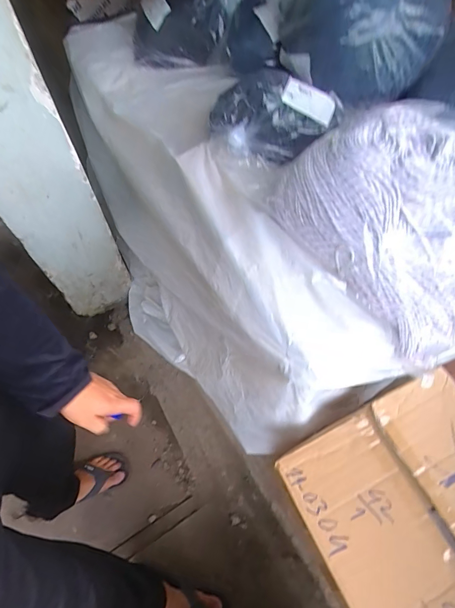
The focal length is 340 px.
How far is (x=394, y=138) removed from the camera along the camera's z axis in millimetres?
553

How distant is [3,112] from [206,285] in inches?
19.20

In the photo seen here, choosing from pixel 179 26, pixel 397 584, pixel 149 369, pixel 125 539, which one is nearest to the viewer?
pixel 397 584

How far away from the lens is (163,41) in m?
0.79

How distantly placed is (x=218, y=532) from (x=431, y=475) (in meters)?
0.60

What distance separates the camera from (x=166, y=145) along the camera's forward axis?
685mm

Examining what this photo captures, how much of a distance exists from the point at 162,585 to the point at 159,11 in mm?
1272

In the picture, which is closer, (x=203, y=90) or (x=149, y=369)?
(x=203, y=90)

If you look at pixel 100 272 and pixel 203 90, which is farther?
pixel 100 272

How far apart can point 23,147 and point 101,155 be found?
275 mm

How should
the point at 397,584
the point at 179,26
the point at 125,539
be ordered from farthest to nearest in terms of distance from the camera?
the point at 125,539 > the point at 179,26 > the point at 397,584

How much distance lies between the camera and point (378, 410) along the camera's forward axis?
577 mm

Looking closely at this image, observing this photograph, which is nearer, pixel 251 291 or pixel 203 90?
pixel 251 291

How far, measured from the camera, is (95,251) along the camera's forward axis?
0.97 meters

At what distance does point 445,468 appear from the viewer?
1.786 ft

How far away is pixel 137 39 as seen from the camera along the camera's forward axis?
0.80 m

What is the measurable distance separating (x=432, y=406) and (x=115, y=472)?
83.7 cm

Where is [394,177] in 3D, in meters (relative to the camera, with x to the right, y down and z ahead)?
(0.251, -0.191, 0.516)

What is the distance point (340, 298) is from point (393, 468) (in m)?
0.28

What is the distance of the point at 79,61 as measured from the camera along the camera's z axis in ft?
2.73

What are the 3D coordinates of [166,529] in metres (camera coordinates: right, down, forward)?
(-0.164, 0.602, 0.918)

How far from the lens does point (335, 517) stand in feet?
1.69

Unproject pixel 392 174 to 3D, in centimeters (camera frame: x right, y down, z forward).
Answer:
(24.7, -19.5, 51.5)
